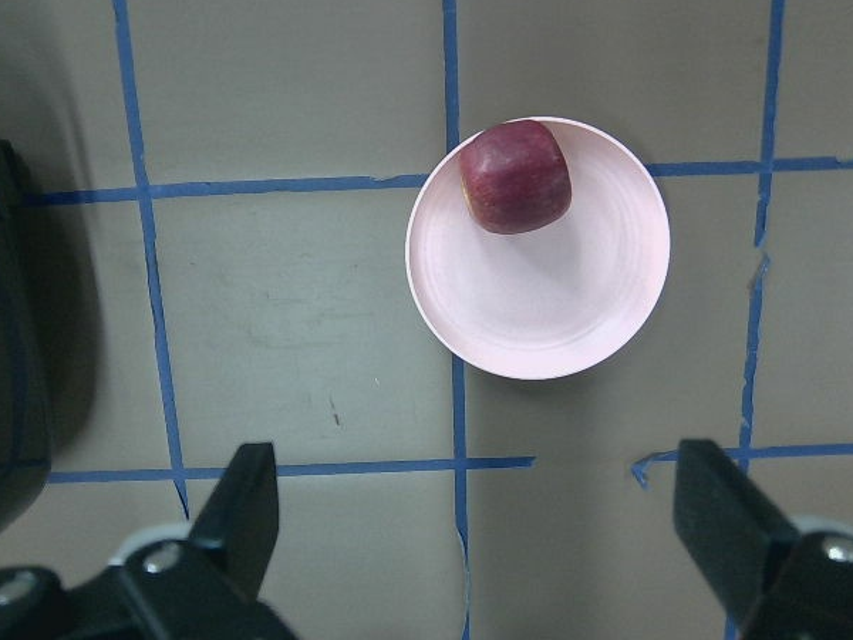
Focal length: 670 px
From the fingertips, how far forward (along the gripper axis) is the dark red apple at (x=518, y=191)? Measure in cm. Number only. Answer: 29.3
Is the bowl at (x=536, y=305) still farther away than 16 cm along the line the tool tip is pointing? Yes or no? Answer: Yes.
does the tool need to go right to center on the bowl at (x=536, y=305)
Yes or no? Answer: Yes.
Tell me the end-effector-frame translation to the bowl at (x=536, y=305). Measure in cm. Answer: right: 6.7, then down: 4.5, then forward: 36.9
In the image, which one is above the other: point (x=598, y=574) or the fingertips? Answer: The fingertips.
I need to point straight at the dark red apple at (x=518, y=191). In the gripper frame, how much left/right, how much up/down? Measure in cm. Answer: right: 4.2, then up: 4.8
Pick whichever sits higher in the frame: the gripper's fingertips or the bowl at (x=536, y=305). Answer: The bowl at (x=536, y=305).
